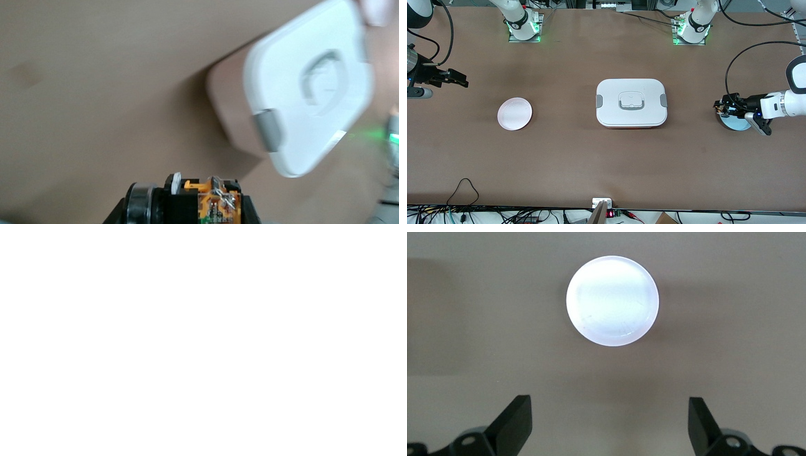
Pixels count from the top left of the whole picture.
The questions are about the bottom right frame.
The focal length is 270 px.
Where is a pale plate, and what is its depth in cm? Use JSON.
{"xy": [612, 300], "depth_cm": 54.4}
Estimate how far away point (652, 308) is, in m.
0.539
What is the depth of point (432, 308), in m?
0.560
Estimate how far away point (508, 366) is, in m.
0.586
